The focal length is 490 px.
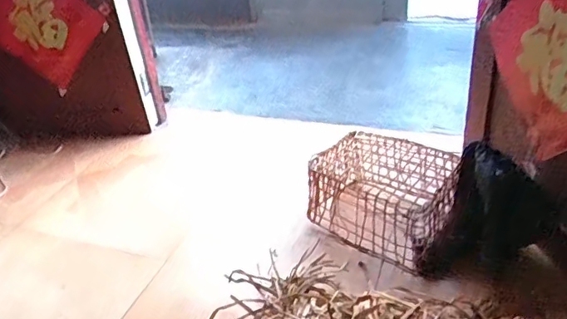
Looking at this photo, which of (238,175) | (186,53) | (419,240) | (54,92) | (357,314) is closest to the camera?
(357,314)

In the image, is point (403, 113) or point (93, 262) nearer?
point (93, 262)

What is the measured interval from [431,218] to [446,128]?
72.3cm

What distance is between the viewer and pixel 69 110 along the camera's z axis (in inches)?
81.64

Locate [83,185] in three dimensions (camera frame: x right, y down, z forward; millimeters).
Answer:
(-744, 97, 1836)

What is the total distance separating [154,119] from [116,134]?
184 millimetres

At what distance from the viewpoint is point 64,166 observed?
190.2 cm

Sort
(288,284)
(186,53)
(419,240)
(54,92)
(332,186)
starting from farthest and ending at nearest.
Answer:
(186,53), (54,92), (332,186), (419,240), (288,284)

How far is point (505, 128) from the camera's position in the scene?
154.2 cm

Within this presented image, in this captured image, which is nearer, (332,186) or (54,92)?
(332,186)

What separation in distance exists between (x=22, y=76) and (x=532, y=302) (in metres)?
1.946

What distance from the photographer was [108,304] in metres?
1.338

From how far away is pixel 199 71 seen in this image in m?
2.528

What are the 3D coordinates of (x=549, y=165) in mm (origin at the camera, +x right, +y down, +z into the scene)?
(631, 15, 1172)

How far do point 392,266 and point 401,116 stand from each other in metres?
0.925

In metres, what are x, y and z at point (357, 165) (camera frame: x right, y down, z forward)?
(0.216, 0.018, 1.451)

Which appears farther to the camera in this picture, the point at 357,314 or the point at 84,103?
the point at 84,103

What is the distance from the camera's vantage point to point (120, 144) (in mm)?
2057

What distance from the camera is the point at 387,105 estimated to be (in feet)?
6.795

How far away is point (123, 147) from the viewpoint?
2.023m

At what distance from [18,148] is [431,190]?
1.699 m

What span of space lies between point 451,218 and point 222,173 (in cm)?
90.4

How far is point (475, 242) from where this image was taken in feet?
4.302
